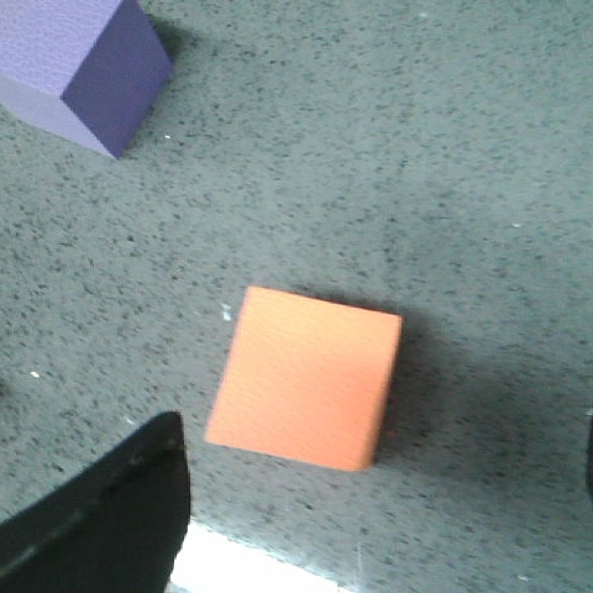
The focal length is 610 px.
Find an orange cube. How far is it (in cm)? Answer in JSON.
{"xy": [309, 370], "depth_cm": 22.5}
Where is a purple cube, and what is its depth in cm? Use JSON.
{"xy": [78, 67], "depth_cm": 25.7}
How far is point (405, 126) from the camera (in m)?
0.319
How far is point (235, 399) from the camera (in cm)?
22.3
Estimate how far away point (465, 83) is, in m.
0.325
